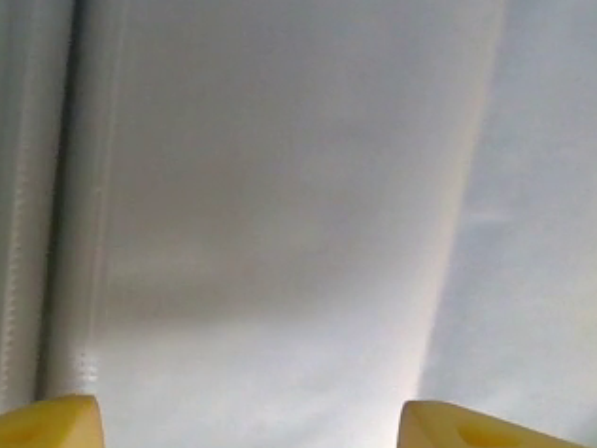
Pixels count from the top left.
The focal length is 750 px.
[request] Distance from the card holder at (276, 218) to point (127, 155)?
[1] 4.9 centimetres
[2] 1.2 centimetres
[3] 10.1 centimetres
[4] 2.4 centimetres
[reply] 4
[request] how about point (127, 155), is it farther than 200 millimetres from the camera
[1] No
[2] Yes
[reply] 1
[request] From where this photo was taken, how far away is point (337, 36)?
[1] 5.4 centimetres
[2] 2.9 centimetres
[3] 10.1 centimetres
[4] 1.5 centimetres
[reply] 3
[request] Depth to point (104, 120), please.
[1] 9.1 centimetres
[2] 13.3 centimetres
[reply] 1
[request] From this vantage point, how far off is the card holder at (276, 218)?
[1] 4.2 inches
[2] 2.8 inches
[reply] 1
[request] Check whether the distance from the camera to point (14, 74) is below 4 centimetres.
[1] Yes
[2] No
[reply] 2
